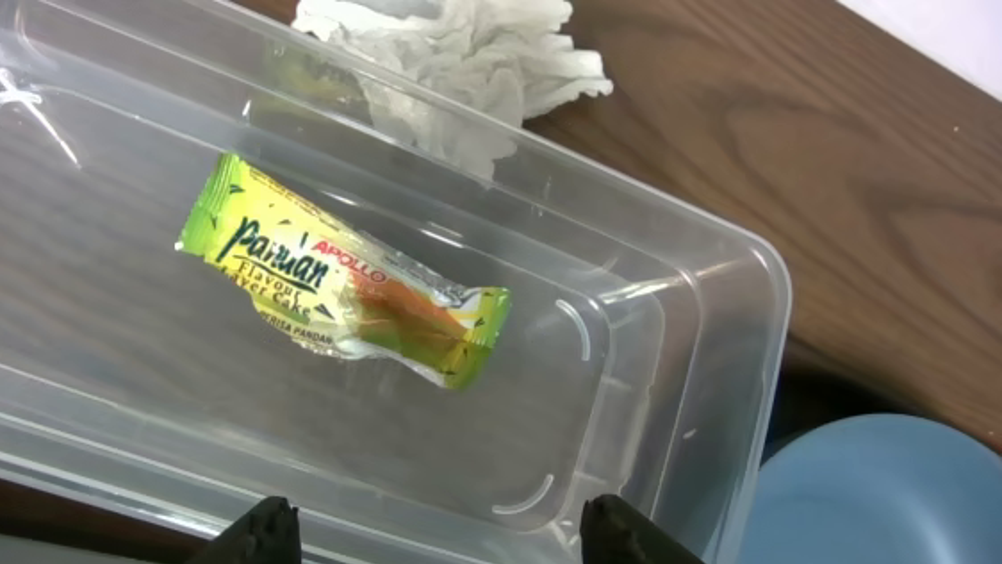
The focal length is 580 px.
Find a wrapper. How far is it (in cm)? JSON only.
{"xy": [343, 293], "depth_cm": 23.4}
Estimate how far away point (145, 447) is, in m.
0.231
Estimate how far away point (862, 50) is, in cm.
32.7
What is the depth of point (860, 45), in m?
0.327
